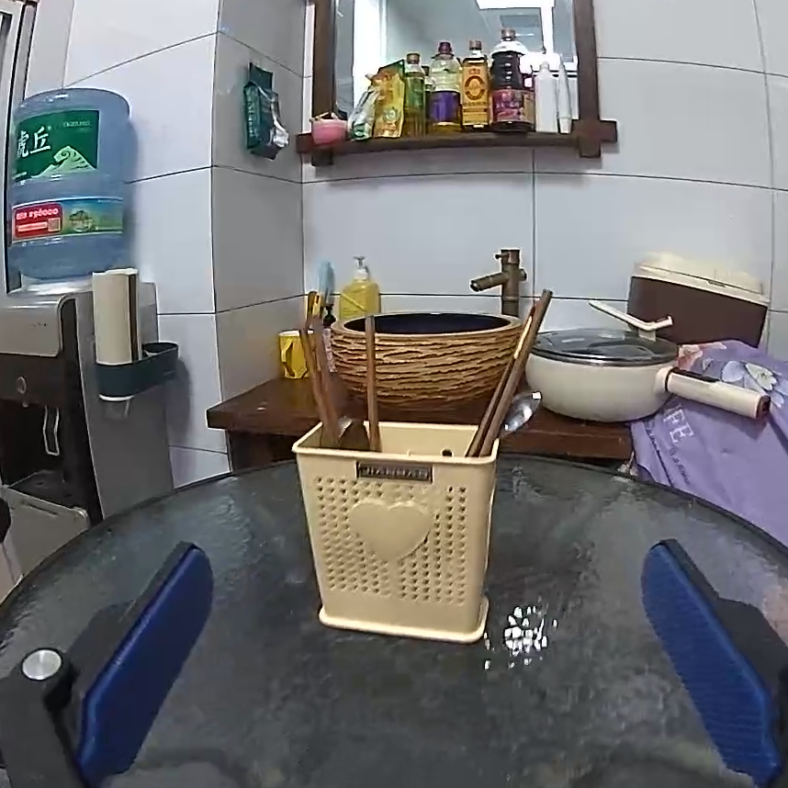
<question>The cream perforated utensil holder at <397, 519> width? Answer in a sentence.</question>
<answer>Width-wise, the cream perforated utensil holder at <397, 519> comes in at 132 millimetres.</answer>
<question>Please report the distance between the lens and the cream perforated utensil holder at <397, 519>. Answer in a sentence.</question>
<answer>The camera sees the cream perforated utensil holder at <397, 519> at a depth of 387 millimetres.</answer>
